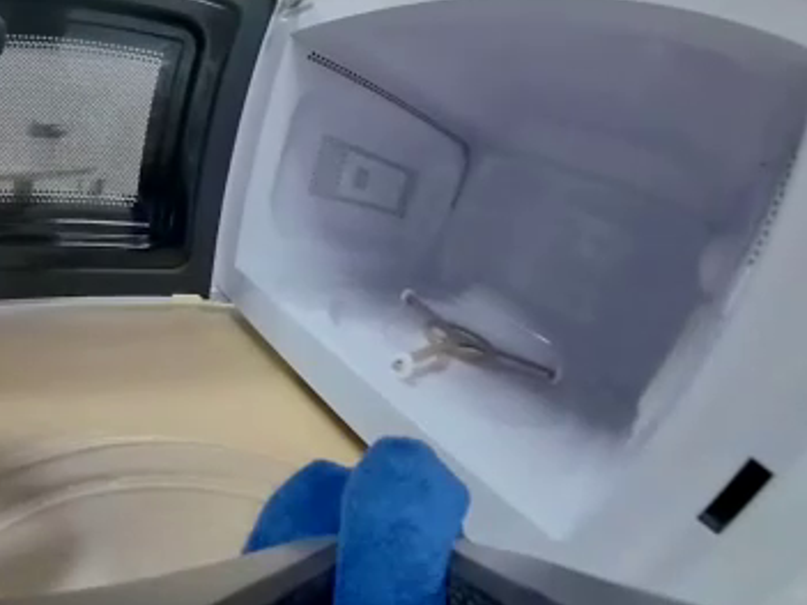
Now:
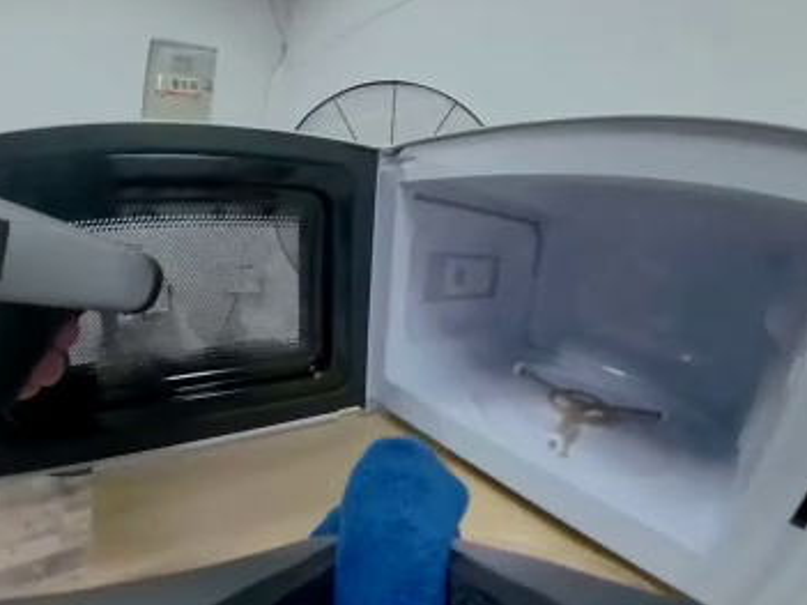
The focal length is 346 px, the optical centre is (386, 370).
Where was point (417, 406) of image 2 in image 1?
[262, 302]
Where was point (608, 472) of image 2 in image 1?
[461, 410]
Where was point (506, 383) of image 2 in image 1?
[385, 305]
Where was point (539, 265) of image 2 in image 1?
[461, 196]
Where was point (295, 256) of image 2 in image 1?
[151, 98]
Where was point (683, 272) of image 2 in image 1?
[615, 229]
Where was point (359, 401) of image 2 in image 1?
[202, 289]
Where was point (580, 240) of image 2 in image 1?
[511, 176]
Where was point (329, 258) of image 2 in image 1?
[191, 106]
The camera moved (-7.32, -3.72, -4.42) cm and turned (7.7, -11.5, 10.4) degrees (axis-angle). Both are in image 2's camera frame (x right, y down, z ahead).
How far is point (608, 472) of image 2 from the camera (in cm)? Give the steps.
Same point in image 1: (461, 410)
Lens distortion: too large to triangulate
Estimated depth ~ 21.5 cm
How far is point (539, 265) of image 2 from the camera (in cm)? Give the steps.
Same point in image 1: (461, 196)
Lens distortion: too large to triangulate
Estimated depth ~ 44.3 cm
